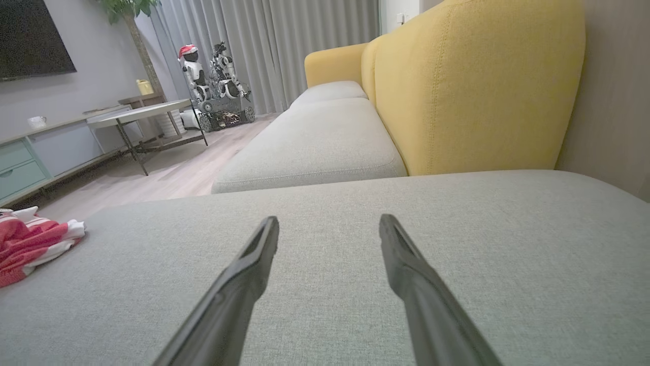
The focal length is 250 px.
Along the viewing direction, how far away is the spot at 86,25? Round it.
243 centimetres
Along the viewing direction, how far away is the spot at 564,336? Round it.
19 centimetres
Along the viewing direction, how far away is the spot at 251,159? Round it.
76 centimetres
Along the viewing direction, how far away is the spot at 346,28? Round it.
325 centimetres
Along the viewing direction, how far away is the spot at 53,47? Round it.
204 centimetres
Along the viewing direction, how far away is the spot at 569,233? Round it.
28 centimetres
